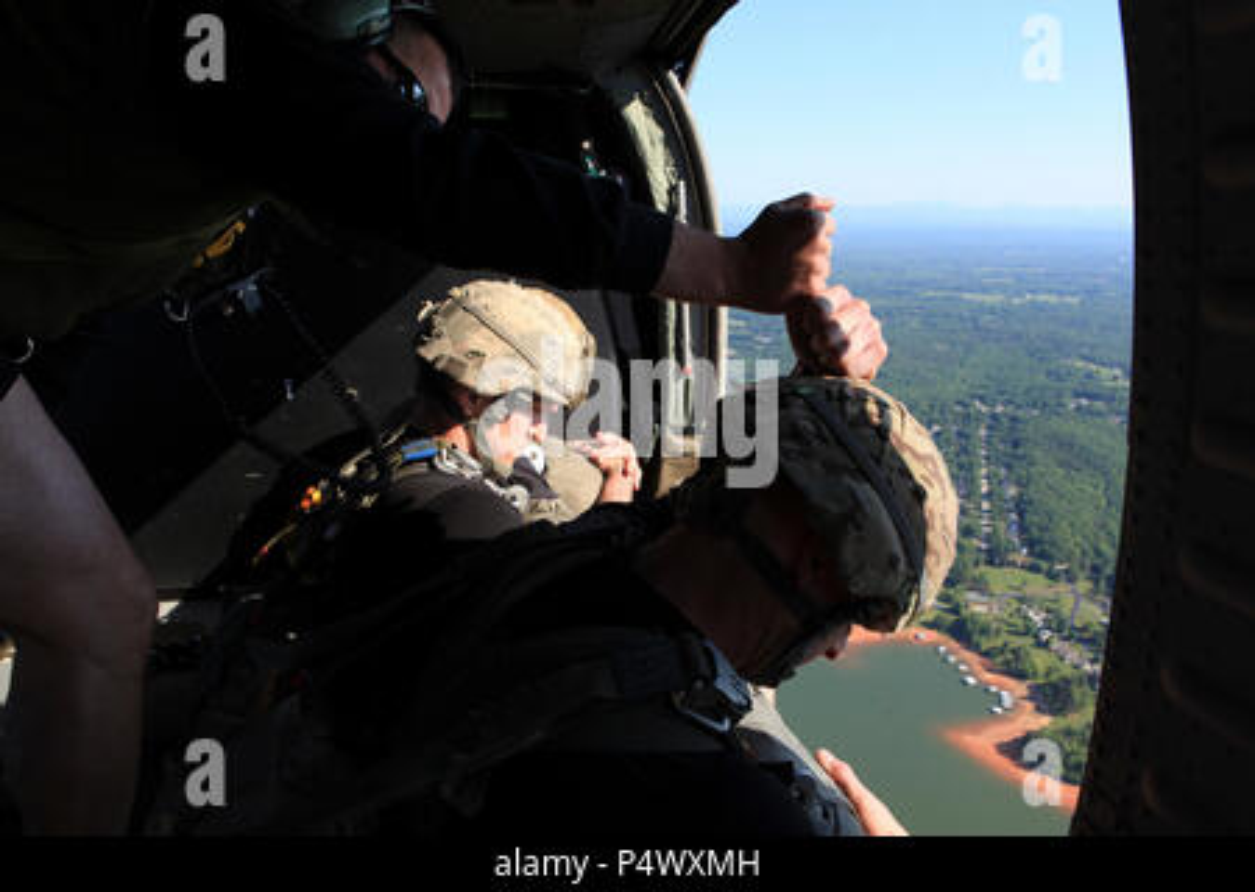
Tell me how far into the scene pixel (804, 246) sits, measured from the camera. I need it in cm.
100.6 centimeters
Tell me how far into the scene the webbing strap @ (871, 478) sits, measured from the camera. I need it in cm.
103.3 centimeters
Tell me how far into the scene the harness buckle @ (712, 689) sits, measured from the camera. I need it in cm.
94.1 centimeters
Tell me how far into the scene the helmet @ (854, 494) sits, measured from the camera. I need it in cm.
102.1 centimeters
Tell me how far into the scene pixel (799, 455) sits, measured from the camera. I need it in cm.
103.8 centimeters
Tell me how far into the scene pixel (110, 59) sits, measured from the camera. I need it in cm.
95.6 centimeters
